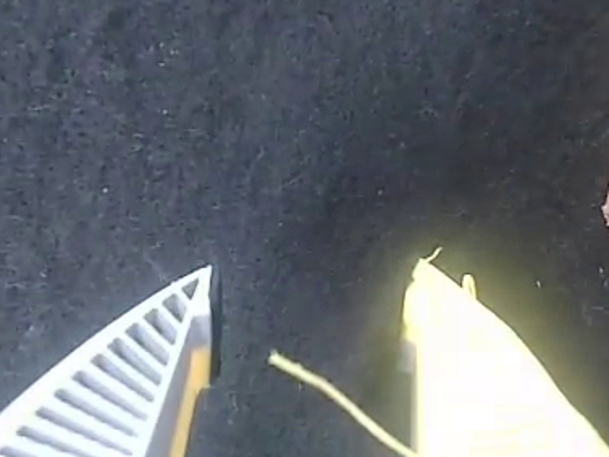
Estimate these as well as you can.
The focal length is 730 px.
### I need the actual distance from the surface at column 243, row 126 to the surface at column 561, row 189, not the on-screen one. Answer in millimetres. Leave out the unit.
68

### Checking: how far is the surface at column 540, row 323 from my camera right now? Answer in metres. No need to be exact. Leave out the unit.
0.16

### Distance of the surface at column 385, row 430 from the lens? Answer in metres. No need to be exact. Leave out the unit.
0.16

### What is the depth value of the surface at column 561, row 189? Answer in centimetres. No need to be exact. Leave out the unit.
16

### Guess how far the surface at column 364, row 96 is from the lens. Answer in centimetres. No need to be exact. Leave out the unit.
15

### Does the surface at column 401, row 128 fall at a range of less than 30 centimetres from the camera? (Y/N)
Y

